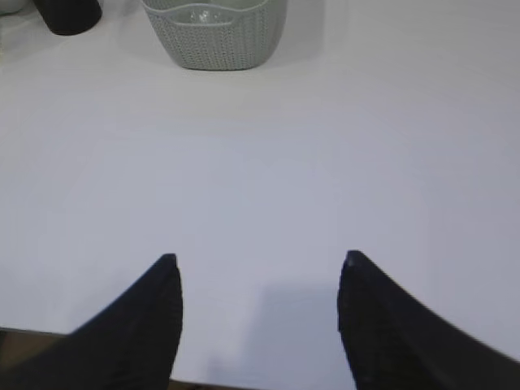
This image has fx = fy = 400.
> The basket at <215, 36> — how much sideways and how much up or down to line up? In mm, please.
Just 40 millimetres to the left and 33 millimetres up.
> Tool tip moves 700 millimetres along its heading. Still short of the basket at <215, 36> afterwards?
Nope.
